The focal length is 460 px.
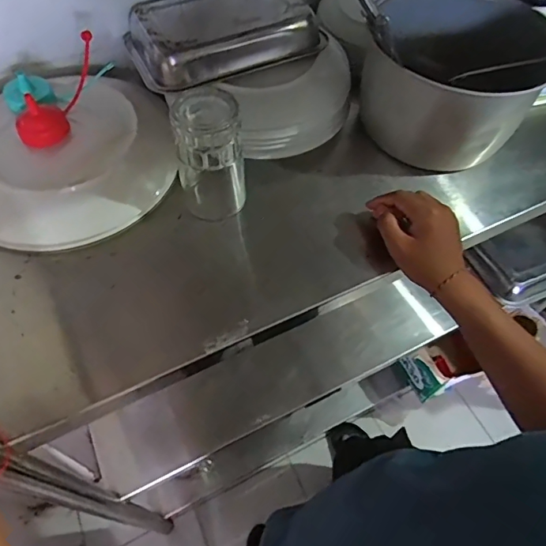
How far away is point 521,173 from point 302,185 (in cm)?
30.9

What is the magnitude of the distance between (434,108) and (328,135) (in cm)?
14.9

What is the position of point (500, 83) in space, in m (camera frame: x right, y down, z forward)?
(0.300, -0.250, 0.588)

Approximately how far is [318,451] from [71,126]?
3.957 ft

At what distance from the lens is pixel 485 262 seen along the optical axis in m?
0.95

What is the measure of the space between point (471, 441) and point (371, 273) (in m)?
1.18

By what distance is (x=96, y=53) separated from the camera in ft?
2.20

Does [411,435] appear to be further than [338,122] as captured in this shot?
Yes

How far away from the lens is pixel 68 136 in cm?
56.8

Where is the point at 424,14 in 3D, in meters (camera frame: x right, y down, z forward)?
(0.219, -0.373, 0.636)

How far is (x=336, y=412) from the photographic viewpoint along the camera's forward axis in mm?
1380

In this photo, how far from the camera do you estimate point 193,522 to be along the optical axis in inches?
55.44

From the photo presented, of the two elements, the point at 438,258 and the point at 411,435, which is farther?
the point at 411,435

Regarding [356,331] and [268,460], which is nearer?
[356,331]

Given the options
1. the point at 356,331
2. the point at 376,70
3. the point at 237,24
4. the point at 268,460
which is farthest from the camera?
the point at 268,460

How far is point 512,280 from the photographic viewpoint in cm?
94.7

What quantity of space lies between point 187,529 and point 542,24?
4.823 feet

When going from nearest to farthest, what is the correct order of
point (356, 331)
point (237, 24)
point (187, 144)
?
1. point (187, 144)
2. point (237, 24)
3. point (356, 331)

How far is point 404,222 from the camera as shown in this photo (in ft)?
1.69

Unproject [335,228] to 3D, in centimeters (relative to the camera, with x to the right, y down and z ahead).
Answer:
(7.8, -5.6, 57.2)

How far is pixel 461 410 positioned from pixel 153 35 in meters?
1.41

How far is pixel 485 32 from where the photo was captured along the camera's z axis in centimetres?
59.8

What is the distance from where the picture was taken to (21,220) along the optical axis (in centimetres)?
52.4
